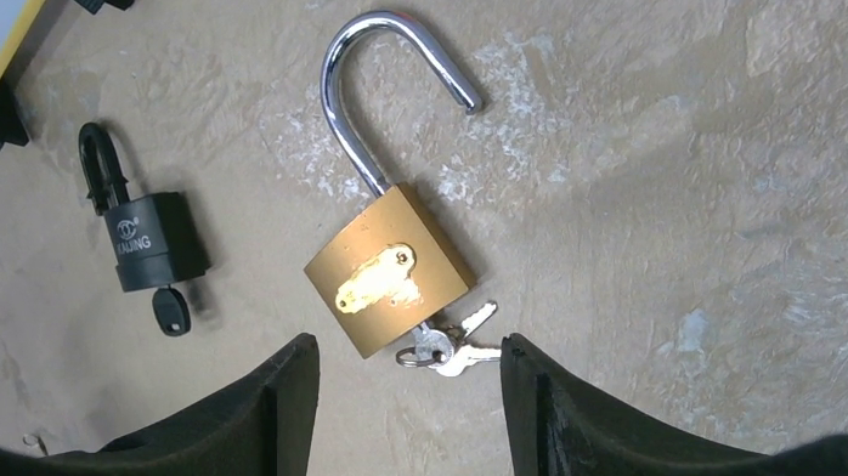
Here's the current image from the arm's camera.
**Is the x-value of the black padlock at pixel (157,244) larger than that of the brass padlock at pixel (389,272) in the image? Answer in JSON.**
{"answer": "no"}

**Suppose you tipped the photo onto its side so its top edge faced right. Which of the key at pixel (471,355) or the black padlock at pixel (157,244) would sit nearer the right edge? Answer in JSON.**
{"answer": "the black padlock"}

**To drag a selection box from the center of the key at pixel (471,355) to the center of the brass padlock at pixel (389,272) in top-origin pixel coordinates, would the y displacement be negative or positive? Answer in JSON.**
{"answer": "negative"}

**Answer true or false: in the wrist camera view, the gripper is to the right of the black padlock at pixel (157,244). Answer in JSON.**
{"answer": "true"}

